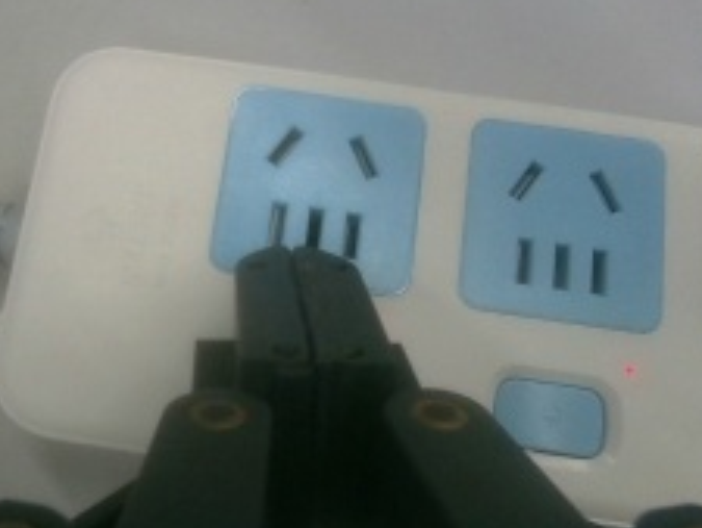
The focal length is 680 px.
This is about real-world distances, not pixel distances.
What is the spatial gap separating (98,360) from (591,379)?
8.0cm

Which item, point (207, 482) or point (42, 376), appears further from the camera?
point (42, 376)

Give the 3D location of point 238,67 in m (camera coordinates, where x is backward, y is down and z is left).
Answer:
(-0.120, -0.035, 0.020)

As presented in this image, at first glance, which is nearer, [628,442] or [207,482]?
[207,482]

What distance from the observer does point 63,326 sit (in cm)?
10.5

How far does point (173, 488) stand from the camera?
0.06 metres

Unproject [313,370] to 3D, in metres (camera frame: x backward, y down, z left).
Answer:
(-0.077, 0.012, 0.004)

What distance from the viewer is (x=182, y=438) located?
6.6cm

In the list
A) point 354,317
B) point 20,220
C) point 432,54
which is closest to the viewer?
point 354,317

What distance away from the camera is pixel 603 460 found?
4.58 inches

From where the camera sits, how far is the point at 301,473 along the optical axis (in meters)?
0.08

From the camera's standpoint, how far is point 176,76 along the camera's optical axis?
4.63 inches

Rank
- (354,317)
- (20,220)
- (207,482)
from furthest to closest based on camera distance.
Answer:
(20,220) → (354,317) → (207,482)

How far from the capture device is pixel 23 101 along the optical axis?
0.464 feet

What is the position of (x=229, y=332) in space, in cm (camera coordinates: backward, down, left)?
(-10.6, 1.1, 1.9)

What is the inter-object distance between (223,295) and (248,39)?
0.07 meters

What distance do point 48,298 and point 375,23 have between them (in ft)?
0.33

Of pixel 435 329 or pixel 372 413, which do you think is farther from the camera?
pixel 435 329

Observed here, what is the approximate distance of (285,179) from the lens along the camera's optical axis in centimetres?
11.6

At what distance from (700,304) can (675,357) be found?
0.01m

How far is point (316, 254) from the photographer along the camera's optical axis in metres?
0.11

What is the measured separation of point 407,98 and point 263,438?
75 millimetres

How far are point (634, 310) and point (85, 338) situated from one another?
0.09 meters
